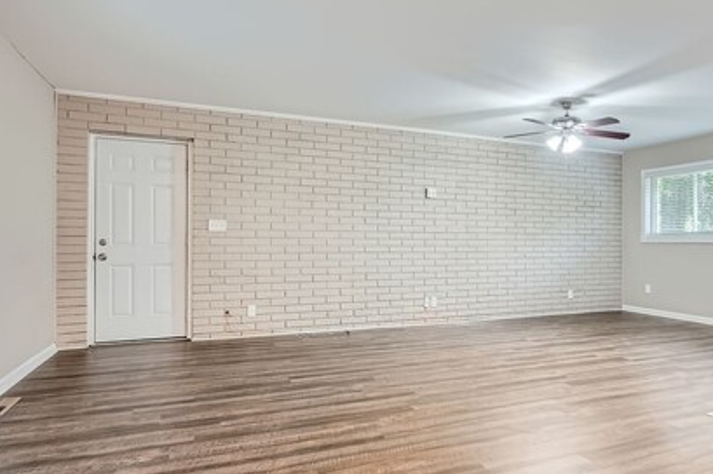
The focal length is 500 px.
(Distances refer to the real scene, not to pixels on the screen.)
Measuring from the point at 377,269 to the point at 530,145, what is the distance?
290 centimetres

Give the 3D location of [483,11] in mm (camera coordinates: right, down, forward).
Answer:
(799, -1403, 3045)

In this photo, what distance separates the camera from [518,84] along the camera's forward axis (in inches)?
173

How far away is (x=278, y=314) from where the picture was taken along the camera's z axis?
5942 millimetres

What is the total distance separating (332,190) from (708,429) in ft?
14.7

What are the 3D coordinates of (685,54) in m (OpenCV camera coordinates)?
(2.48, -1.38, 3.45)

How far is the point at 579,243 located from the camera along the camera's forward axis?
723 cm

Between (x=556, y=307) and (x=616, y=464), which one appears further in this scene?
(x=556, y=307)

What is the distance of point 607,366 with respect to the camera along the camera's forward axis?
4081mm

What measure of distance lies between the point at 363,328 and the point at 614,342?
9.51ft

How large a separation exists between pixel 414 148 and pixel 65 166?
3.69 metres

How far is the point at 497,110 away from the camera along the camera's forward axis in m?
5.31

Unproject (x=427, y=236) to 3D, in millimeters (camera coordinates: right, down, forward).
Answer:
(954, -12, 6470)

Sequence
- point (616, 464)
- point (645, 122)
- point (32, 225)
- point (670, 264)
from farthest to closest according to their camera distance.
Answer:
1. point (670, 264)
2. point (645, 122)
3. point (32, 225)
4. point (616, 464)

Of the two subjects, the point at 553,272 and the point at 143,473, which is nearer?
the point at 143,473

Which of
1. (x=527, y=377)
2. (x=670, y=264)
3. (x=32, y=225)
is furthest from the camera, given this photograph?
(x=670, y=264)

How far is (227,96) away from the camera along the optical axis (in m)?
5.35

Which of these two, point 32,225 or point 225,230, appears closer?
point 32,225

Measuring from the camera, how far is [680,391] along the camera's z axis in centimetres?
333

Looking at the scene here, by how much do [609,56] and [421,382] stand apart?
288 cm

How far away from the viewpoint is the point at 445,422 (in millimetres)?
2967

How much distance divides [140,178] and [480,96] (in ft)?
11.9

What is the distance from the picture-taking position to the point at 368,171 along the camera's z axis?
6246 millimetres
